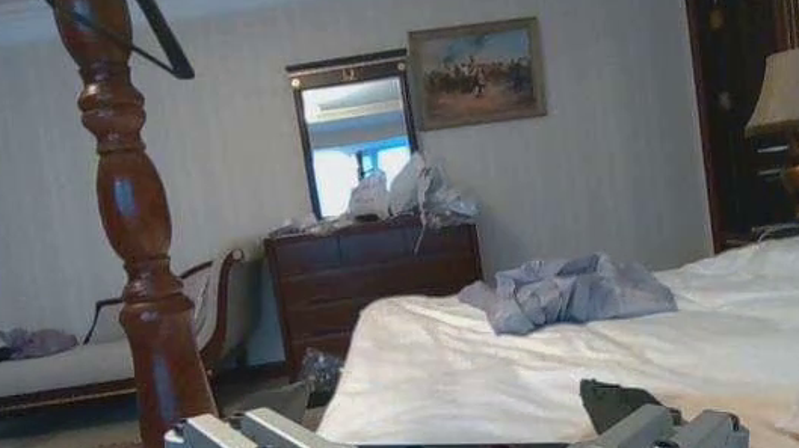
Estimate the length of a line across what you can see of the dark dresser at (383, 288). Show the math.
Actual size ≈ 113.3 cm
Edge pixels: (279, 308), (481, 271)
Size in pixels = √((481 - 279)² + (308 - 271)²) = 205 px
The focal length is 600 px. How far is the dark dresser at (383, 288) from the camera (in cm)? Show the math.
Depth = focal length · actual size / size in pixels = 600 · 113.3 / 205 = 331.6 cm
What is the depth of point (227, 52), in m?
3.683
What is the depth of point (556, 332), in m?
1.186
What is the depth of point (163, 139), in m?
3.698
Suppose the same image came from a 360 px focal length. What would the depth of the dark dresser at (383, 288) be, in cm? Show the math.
Depth = focal length · actual size / size in pixels = 360 · 113.3 / 205 = 199.0 cm
